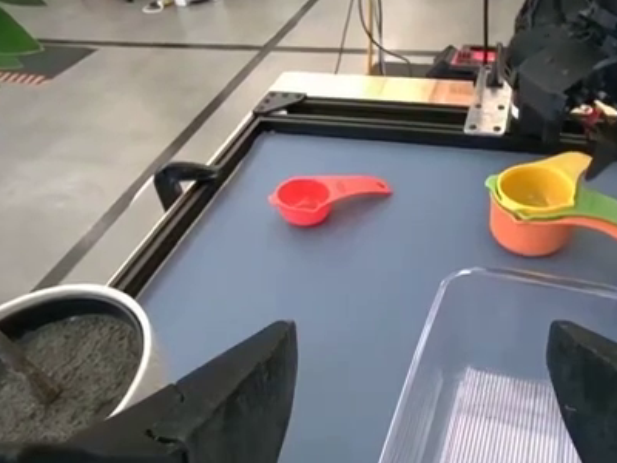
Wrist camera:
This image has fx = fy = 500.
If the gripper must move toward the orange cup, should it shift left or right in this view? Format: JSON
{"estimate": "right"}
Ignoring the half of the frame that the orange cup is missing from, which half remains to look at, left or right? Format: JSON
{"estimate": "right"}
